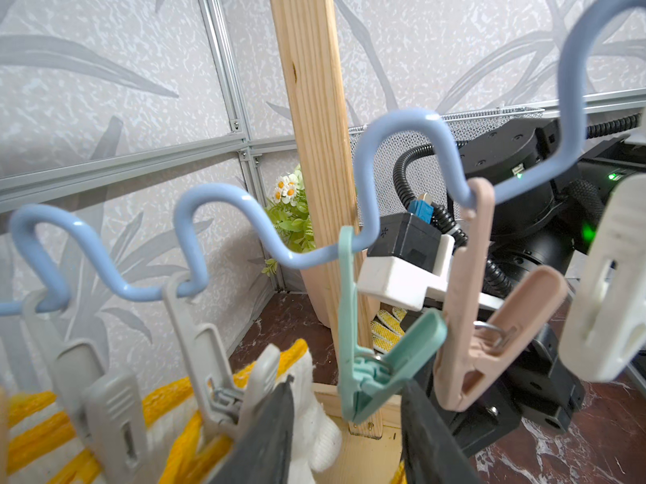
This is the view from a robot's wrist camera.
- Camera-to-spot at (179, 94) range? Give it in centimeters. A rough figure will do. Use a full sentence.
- Measured from the camera, the spot at (179, 94) is 53 centimetres away.
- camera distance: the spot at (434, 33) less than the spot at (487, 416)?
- no
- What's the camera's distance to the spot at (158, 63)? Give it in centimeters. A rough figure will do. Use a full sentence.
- The spot at (158, 63) lies at roughly 49 centimetres from the camera.
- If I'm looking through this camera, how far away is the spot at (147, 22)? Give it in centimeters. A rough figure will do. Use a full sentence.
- The scene depth at the spot at (147, 22) is 47 centimetres.
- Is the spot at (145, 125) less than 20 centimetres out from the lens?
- no
